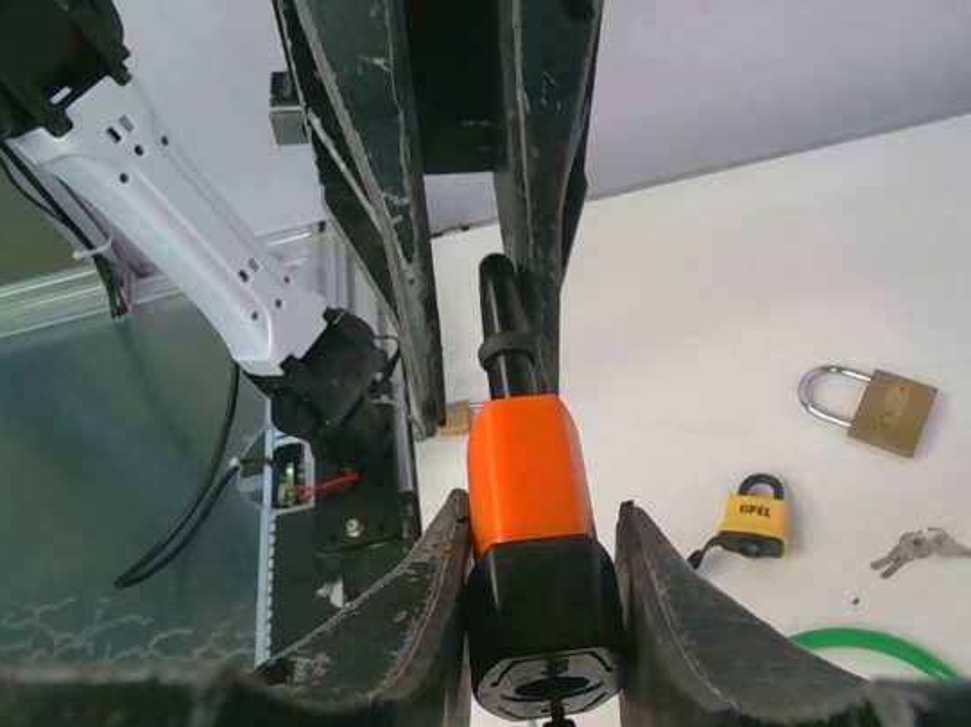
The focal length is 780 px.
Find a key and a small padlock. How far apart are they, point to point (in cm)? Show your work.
Key: at (948, 547), depth ~ 54.8 cm
Small padlock: at (894, 407), depth ~ 60.2 cm
Difference across the image ~ 10.2 cm
Depth difference = 60.2 - 54.8 = 5.4 cm
Total distance = sqrt(difference across the image**2 + depth difference**2) = sqrt(10.2**2 + 5.4**2) = 11.5 cm
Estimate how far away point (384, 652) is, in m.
0.08
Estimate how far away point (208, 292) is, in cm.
49.4
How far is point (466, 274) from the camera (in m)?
0.77
